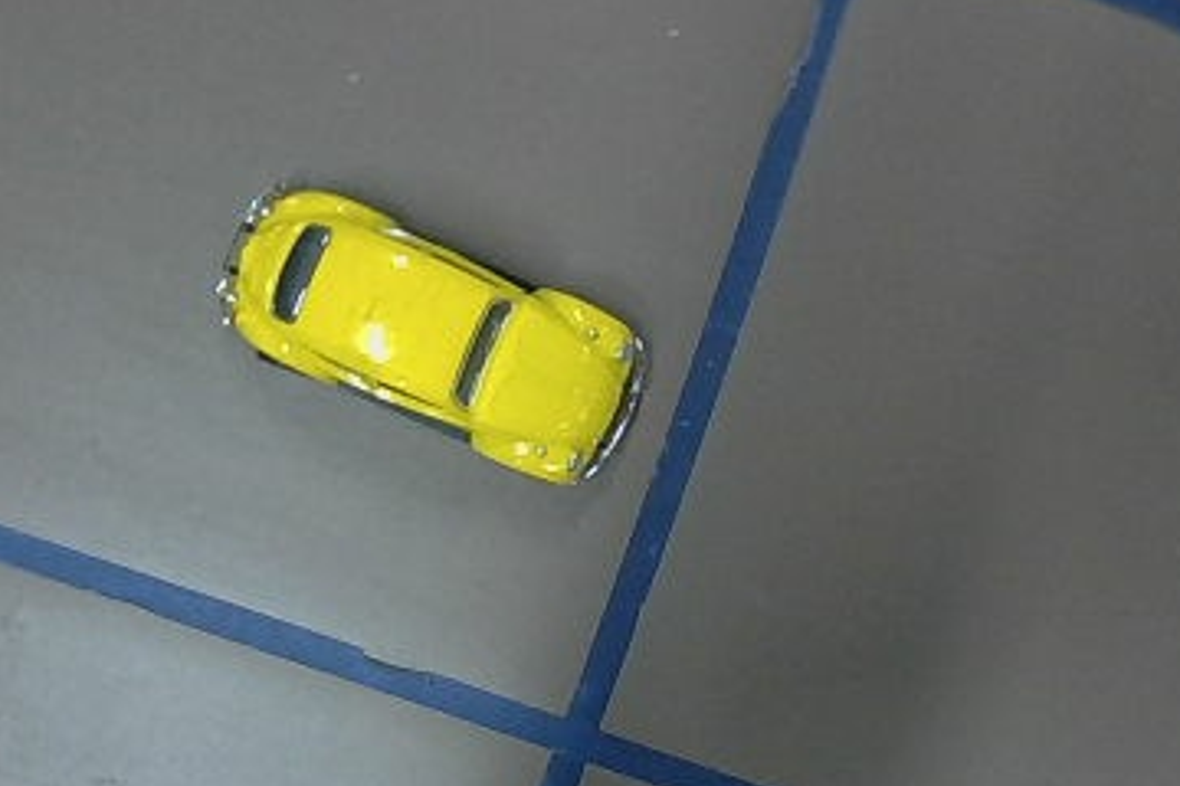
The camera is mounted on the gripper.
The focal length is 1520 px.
the yellow beetle car longest dimension (millimeters):
112
true width of the yellow beetle car (millimeters):
41
